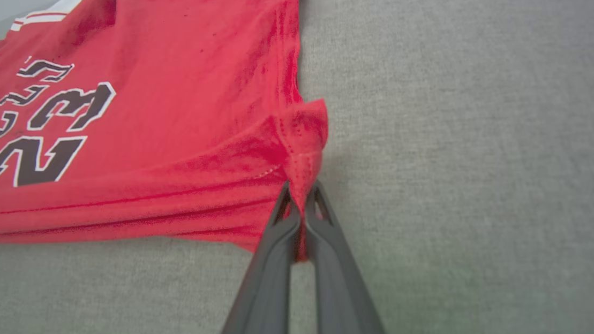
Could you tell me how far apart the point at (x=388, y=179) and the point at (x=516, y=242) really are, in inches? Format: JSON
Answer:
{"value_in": 2.4}
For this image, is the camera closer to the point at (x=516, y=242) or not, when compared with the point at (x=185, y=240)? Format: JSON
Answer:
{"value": true}
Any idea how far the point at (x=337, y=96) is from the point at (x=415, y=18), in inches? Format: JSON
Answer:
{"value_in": 3.4}
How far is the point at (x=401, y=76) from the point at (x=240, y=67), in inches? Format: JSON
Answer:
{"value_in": 4.1}
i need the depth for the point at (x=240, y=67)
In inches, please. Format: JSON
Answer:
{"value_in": 6.9}
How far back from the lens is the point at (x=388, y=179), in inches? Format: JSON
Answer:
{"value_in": 5.1}
